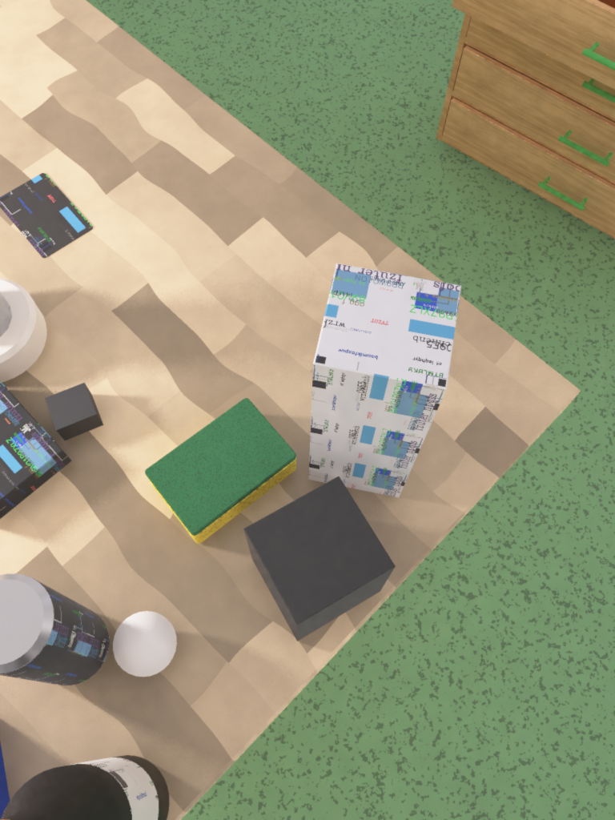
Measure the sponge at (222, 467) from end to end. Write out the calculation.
True size ≈ 9.7 cm
Opposite edges: (170, 508), (274, 428)
Size in pixels = √((274 - 170)² + (508 - 428)²) = 131 px
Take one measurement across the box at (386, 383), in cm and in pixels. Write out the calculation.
True size ≈ 7.1 cm
Opposite edges: (313, 370), (443, 394)
Size in pixels = √((443 - 313)² + (394 - 370)²) = 132 px
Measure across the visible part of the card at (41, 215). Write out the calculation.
True size ≈ 5.4 cm
Opposite edges: (22, 232), (66, 196)
Size in pixels = √((66 - 22)² + (232 - 196)²) = 57 px
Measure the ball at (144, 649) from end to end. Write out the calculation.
True size ≈ 4.2 cm
Opposite edges: (144, 611), (144, 676)
Size in pixels = 676 - 611 = 65 px
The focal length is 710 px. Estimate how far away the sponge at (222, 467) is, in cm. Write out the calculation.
Depth = focal length · true size / size in pixels = 710 · 9.7 / 131 = 52.6 cm
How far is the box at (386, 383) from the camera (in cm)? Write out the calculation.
Depth = focal length · true size / size in pixels = 710 · 7.1 / 132 = 38.2 cm
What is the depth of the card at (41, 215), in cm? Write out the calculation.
Depth = focal length · true size / size in pixels = 710 · 5.4 / 57 = 67.3 cm
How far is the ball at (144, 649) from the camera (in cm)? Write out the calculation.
Depth = focal length · true size / size in pixels = 710 · 4.2 / 65 = 45.9 cm
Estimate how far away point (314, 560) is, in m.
0.442
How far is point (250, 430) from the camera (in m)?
0.542
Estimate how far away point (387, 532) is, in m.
0.544
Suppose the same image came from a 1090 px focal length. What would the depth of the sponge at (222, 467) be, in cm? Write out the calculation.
Depth = focal length · true size / size in pixels = 1090 · 9.7 / 131 = 80.7 cm
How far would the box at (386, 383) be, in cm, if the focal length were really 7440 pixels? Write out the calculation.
Depth = focal length · true size / size in pixels = 7440 · 7.1 / 132 = 400.2 cm
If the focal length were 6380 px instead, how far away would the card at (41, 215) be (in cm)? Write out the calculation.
Depth = focal length · true size / size in pixels = 6380 · 5.4 / 57 = 604.4 cm
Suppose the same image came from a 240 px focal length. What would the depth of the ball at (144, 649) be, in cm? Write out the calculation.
Depth = focal length · true size / size in pixels = 240 · 4.2 / 65 = 15.5 cm
